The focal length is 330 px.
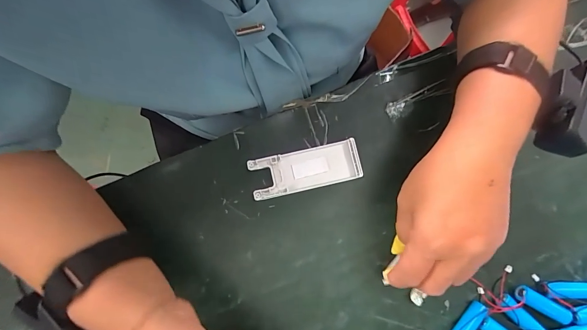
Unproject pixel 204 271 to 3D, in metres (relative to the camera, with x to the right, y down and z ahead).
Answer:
(-0.085, 0.101, 0.310)

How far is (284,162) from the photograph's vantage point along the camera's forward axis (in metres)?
0.324

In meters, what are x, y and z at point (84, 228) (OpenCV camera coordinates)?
(-0.157, 0.048, 0.246)

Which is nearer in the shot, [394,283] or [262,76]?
[394,283]

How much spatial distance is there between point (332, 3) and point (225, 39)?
94mm

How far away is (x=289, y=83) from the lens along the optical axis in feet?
1.079

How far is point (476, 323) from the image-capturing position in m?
0.286

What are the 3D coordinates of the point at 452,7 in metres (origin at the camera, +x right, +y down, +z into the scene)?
(0.403, -0.399, 0.823)

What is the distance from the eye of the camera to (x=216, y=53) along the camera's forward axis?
285 millimetres

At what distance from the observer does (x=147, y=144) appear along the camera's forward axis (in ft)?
3.574

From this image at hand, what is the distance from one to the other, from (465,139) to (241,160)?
0.661ft

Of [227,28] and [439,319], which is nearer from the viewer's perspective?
[227,28]

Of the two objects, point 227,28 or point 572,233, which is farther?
point 572,233

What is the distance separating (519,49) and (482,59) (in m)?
0.025

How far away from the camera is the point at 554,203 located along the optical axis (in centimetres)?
31.4

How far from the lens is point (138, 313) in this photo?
0.210 metres

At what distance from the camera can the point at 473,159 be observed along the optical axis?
0.223 meters

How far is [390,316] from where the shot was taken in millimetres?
301

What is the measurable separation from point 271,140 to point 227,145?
44 mm

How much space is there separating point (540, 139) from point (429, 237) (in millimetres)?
123

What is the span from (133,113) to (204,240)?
90.1 cm
